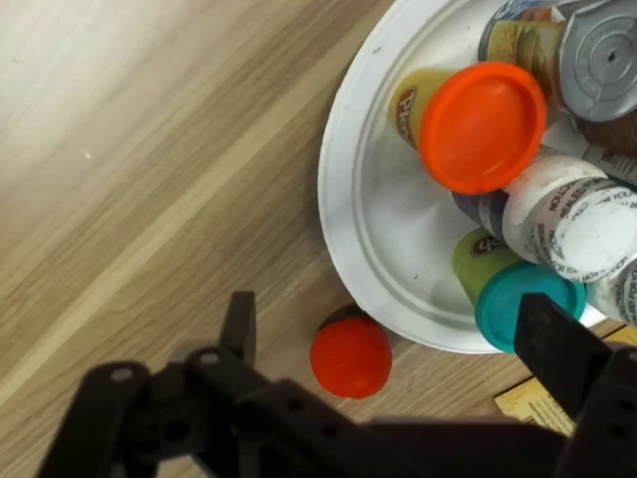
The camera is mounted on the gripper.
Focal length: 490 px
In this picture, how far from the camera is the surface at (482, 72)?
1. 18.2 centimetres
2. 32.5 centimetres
1.

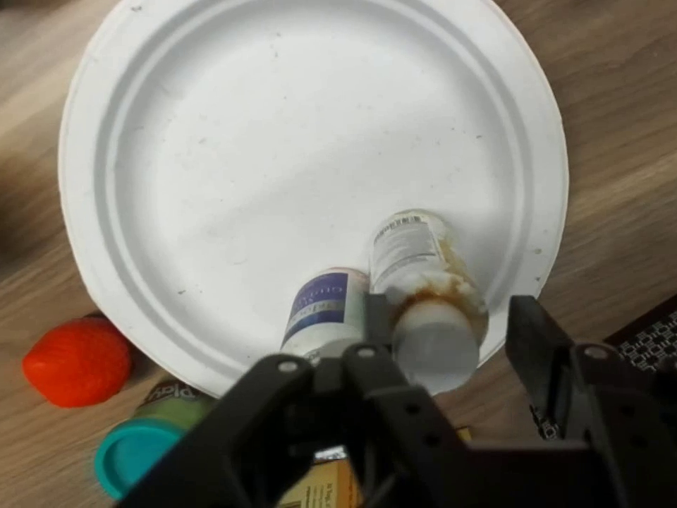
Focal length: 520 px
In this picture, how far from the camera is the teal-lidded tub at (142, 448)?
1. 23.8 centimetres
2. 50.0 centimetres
1.

